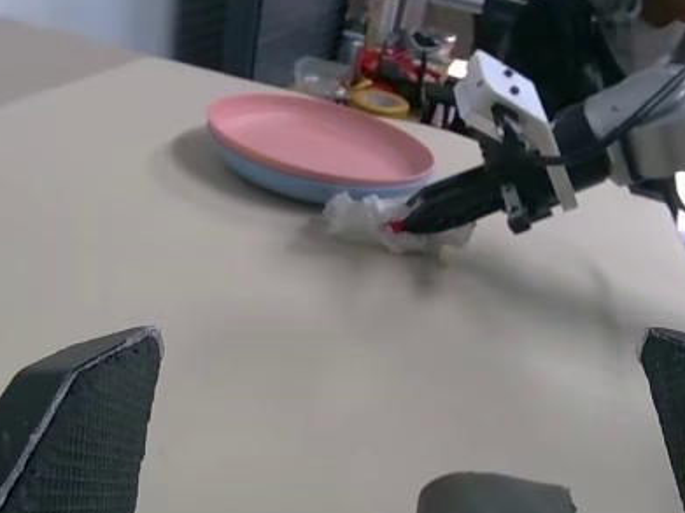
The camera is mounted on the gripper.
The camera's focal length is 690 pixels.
Roughly how far is the spot at x=622, y=291 from the spot at x=543, y=128 in the actual scene? Use a full sentence. -> The distance of the spot at x=622, y=291 from the spot at x=543, y=128 is about 6.4 in.
what depth is the spot at x=543, y=128 at
Use a full sentence. -> The spot at x=543, y=128 lies at roughly 15.8 in from the camera.
Distance of the spot at x=353, y=65 from the lens? Use a full sentence. -> The spot at x=353, y=65 has a depth from the camera of 58.7 in.
I want to know how far the spot at x=505, y=407 is from the camera. Use a full sentence. -> In this image, the depth of the spot at x=505, y=407 is roughly 13.6 in.
How far back from the lens is the spot at x=480, y=203? Use a full sentence. -> The spot at x=480, y=203 has a depth from the camera of 17.9 in.
Depth to the spot at x=498, y=489, please. Use a full sentence. -> Seen from the camera, the spot at x=498, y=489 lies at a depth of 9.8 in.
Could you estimate how far the spot at x=354, y=379 is from the camera? Use a full sentence. -> The spot at x=354, y=379 appears at a camera distance of 13.5 in.
What's the z-distance of the spot at x=622, y=291 from the camera? Use a full sentence. -> The spot at x=622, y=291 sits 19.6 in from the camera.
